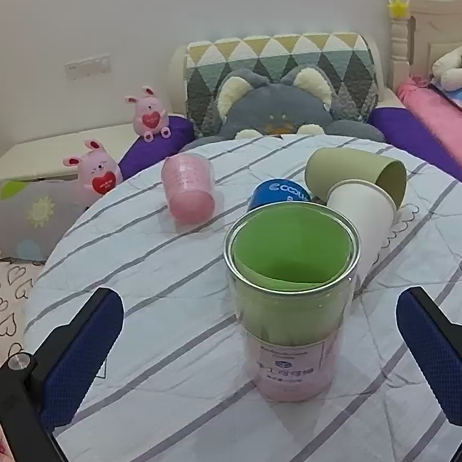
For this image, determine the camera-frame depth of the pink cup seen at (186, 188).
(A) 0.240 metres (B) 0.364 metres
B
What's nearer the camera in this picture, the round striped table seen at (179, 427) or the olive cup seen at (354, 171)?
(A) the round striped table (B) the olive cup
A
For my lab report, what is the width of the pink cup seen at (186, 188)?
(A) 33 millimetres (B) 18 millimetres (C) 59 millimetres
C
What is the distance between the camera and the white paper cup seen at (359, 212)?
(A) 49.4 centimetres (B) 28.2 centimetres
B
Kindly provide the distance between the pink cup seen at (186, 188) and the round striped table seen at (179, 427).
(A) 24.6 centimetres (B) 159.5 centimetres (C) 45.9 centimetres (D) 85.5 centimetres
A
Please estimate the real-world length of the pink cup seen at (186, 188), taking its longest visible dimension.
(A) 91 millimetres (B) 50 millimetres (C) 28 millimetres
A
